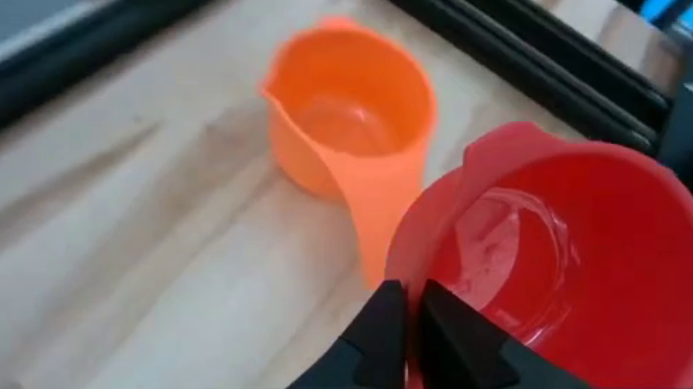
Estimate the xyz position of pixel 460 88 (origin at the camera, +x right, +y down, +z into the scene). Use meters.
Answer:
(0.081, -0.075, 0.324)

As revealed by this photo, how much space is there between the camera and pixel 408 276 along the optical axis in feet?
0.33

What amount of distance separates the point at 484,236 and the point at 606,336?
0.04m

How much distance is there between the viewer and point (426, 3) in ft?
1.13

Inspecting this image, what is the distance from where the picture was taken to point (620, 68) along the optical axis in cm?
34.3

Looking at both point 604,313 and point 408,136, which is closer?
point 604,313

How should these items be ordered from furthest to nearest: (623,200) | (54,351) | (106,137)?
(106,137)
(54,351)
(623,200)

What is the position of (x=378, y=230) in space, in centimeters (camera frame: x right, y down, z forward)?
(1.6, 1.8, 22.6)

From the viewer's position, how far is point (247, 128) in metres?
0.27

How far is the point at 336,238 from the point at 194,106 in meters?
0.11

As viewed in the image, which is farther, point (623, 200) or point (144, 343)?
point (144, 343)

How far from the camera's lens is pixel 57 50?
249 mm

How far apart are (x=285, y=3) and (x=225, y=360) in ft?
0.79

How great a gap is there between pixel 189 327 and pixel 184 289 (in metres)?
0.02

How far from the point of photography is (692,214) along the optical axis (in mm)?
110

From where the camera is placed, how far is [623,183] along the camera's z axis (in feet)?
0.38

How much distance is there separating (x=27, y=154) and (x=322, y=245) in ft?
0.50

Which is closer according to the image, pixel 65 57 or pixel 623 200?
pixel 623 200

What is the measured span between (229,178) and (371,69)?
10.0cm

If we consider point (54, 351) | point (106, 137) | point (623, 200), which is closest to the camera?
point (623, 200)

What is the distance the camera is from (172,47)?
28.5 cm

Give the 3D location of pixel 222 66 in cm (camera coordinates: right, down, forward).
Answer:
(-7.5, -7.7, 28.6)

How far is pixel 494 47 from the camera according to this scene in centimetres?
33.3
